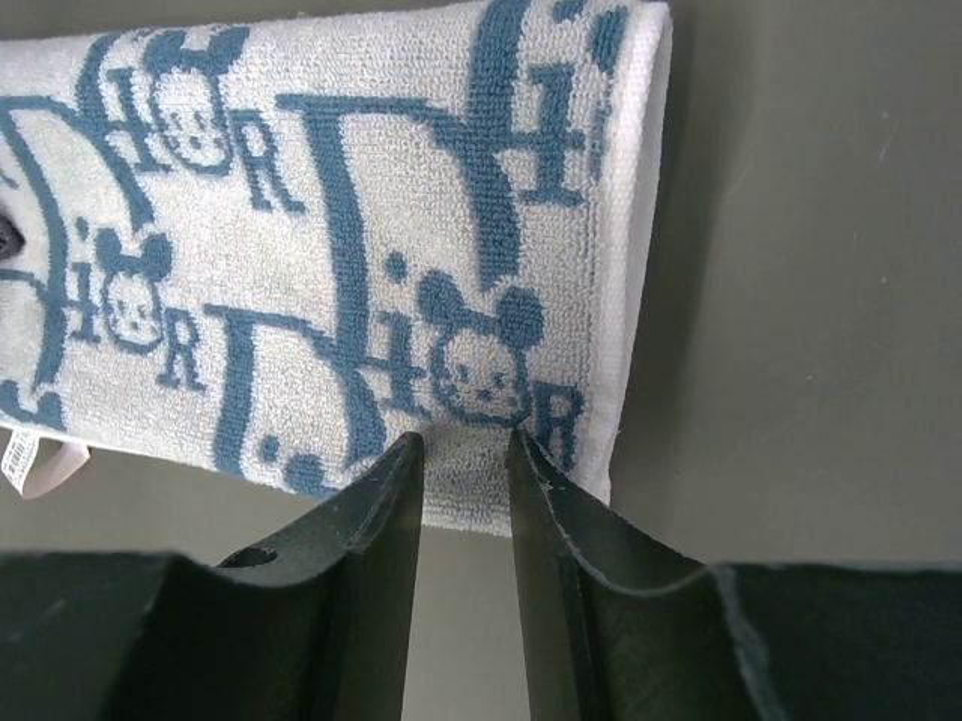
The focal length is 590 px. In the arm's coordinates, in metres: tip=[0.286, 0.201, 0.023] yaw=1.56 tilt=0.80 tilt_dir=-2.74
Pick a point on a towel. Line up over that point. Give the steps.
Towel: at (316, 239)
Spot straight below the gripper: (466, 445)
Offset right in the image ≈ -0.039 m
Offset up in the image ≈ 0.051 m
Image right, in the arm's axes = (cos(yaw), sin(yaw)) = (cos(1.56), sin(1.56)) = (0.011, 1.000)
Image up, in the arm's axes = (-sin(yaw), cos(yaw)) = (-1.000, 0.011)
Move = offset right * image right + offset up * image up = -0.039 * (0.011, 1.000) + 0.051 * (-1.000, 0.011) = (-0.051, -0.038) m
Target = tip + move = (0.286, 0.201) + (-0.051, -0.038) = (0.235, 0.163) m
Distance to move = sqrt((-0.051)^2 + (-0.038)^2) = 0.064 m
Lined up before moving (within 0.02 m)? 0.064 >= 0.02, so no
